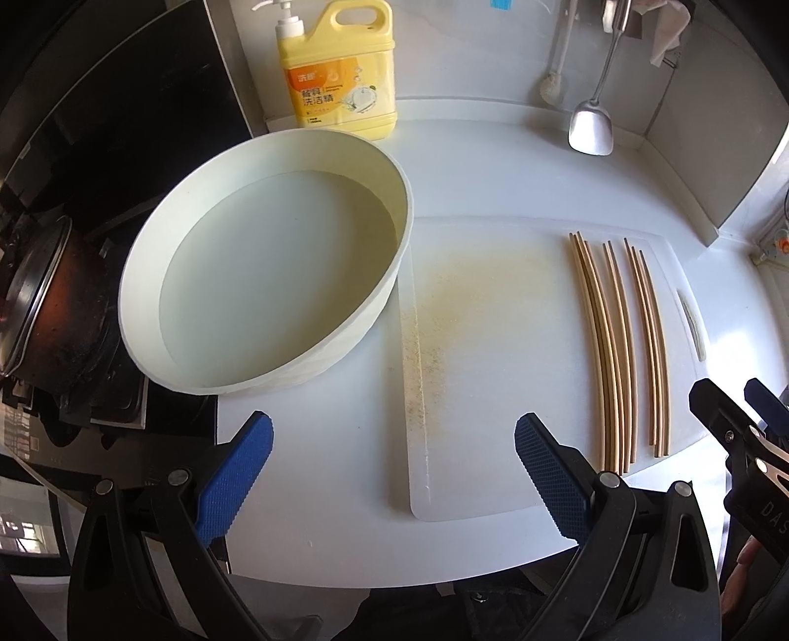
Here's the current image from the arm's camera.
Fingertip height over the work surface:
102 millimeters
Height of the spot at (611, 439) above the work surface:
16 millimeters
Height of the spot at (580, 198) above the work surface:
0 millimeters
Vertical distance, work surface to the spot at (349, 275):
22 millimeters
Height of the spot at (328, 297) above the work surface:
23 millimeters
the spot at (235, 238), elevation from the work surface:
23 millimeters
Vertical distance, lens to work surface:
235 millimeters
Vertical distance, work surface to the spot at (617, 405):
16 millimeters
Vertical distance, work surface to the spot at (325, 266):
23 millimeters
